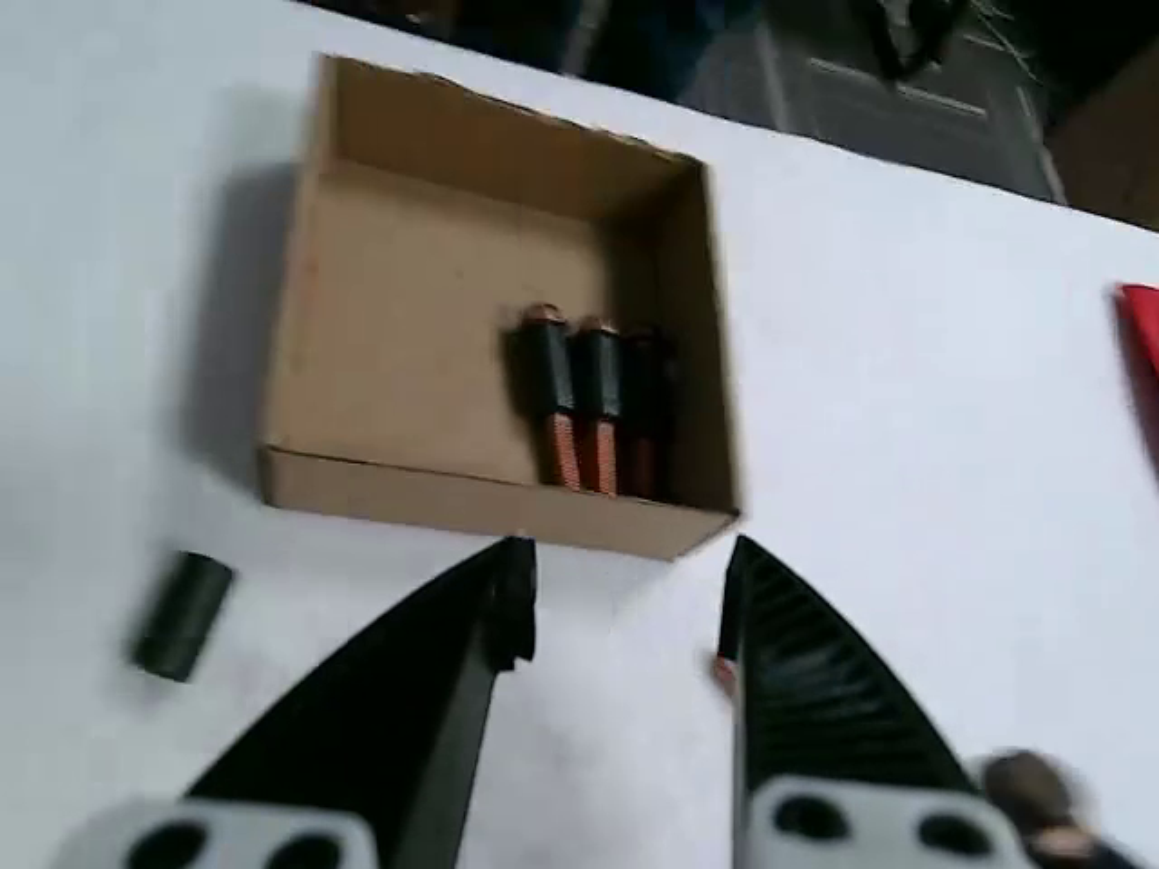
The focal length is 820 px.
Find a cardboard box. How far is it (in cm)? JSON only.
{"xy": [457, 207], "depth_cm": 35.5}
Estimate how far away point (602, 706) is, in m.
0.283
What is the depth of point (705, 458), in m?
0.301
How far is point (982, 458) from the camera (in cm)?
39.6
